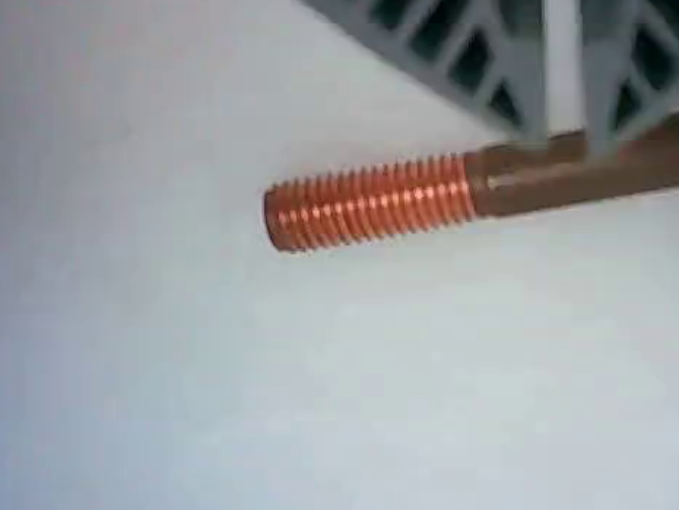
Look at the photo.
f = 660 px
From the camera's viewpoint, the closer of the spot at [218, 124] and the spot at [248, 461] is the spot at [248, 461].
Between the spot at [171, 103] and the spot at [111, 484], the more distant from the lens is the spot at [171, 103].
The range from the camera to the spot at [85, 206] is 9.4 in.
From where the picture was taken, the spot at [551, 395] is about 7.3 in away.
In camera coordinates, the spot at [73, 436] has a depth of 7.8 in.
The vector from the spot at [73, 436] to the spot at [248, 461] has a length of 2.1 in.
